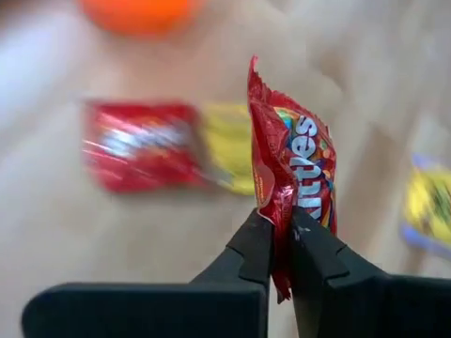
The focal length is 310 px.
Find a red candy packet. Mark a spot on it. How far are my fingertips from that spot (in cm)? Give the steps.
Where the fingertips would meet: pixel (277, 224), depth ~ 11.0 cm
Red candy packet: pixel (139, 139), depth ~ 22.1 cm
Ahead = object depth - fingertip depth = 22.1 - 11.0 = 11.1 cm
Right of the fingertips ~ -9.0 cm
Down from the fingertips ~ -4.2 cm
Straight-line distance = sqrt(ahead**2 + right**2 + down**2) = sqrt(11.1**2 + (-9.0)**2 + (-4.2)**2) = 14.9 cm
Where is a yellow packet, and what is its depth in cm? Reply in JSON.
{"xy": [226, 122], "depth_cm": 23.9}
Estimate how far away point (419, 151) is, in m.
0.29
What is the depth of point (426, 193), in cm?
26.3
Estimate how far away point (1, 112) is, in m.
0.22
